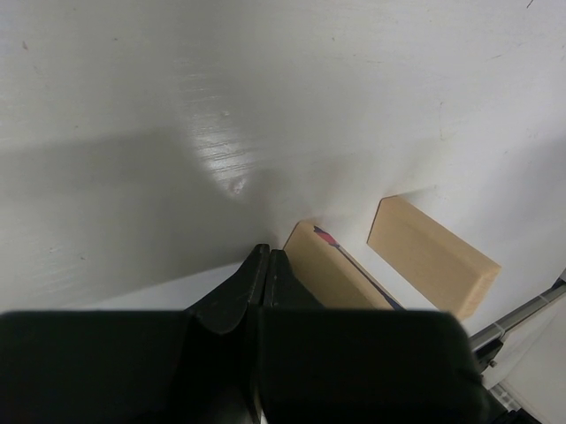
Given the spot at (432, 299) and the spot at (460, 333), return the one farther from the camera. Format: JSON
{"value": "spot at (432, 299)"}
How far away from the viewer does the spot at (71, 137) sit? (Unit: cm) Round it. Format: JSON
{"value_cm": 9}
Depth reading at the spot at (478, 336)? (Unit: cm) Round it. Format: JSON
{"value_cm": 43}
